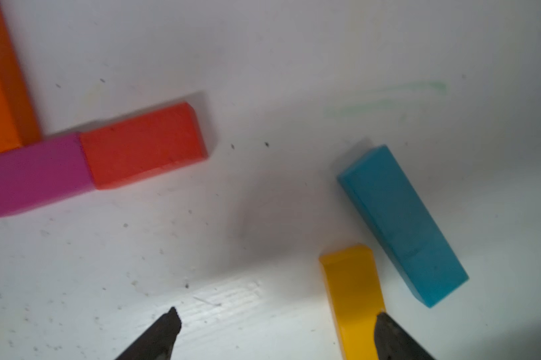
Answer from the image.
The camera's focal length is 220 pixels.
[request] Please say whether the loose teal block @ [400, 225] lies to the right of the robot's hand. Format: JSON
[reply] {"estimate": true}
[request] how much left or right till im lined up with the loose amber block @ [354, 293]
I need it in centimetres. Format: JSON Positive means right.
[reply] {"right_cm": 4.8}
[request] Moving forward 1cm along where it's aimed, does the hand stay short of the loose amber block @ [354, 293]? Format: JSON
[reply] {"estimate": true}
[request] Wrist camera view: which way, up or down, to aim the gripper at the loose teal block @ [400, 225]? Format: JSON
[reply] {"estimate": "up"}
